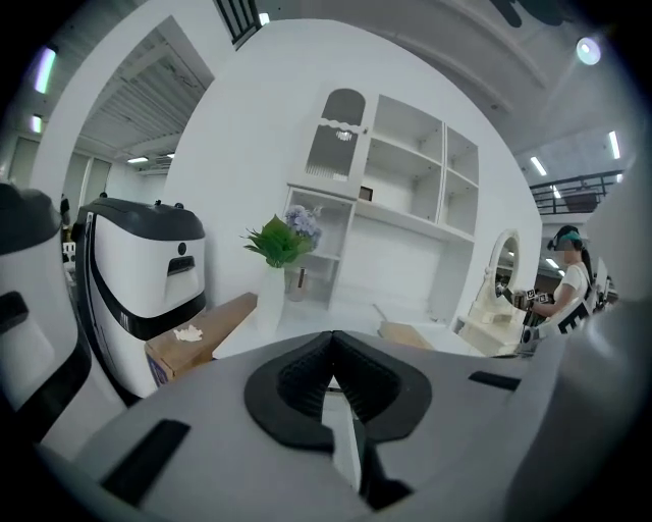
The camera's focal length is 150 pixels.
| pixel 315,173 camera depth (cm) | 59.9 |
| pixel 246,275 camera depth (cm) | 87.7 |
| pixel 332,156 camera depth (cm) | 60.5 |
| pixel 313,166 camera depth (cm) | 59.5 |
| pixel 454,274 camera depth (cm) | 75.4 |
| pixel 464,233 camera depth (cm) | 63.1 |
| pixel 464,233 distance from pixel 332,156 (cm) | 75.1 |
